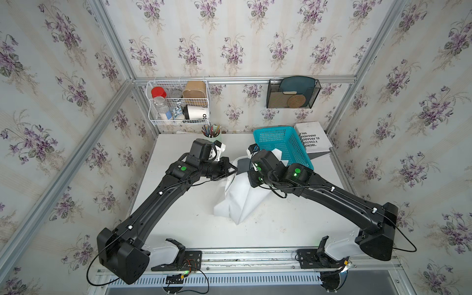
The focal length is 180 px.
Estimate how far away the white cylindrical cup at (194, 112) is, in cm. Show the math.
Opposite edges: (182, 112), (207, 112)
True size ≈ 12.8 cm
Apparent size = 207 - 182 = 25 px
Distance from the camera = focal length * true size / apparent size = 180 * 12.8 / 25 = 92.2 cm
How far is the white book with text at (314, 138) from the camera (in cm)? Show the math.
Opposite edges: (307, 123), (320, 152)
True size ≈ 20.6 cm
Apparent size = sqrt((320 - 307)^2 + (152 - 123)^2) = 32 px
Distance from the camera = focal length * true size / apparent size = 180 * 20.6 / 32 = 115.9 cm
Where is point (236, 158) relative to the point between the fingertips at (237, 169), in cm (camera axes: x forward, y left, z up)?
1.6, 0.3, 4.4
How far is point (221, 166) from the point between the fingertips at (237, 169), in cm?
10.1
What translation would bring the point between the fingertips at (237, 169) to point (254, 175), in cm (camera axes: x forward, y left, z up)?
-8.9, -5.9, -1.1
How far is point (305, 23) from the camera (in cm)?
80.2
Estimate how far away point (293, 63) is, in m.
0.934
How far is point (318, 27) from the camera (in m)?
0.810
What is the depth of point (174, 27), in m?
0.805
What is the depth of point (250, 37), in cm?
84.4
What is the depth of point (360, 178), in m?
0.985
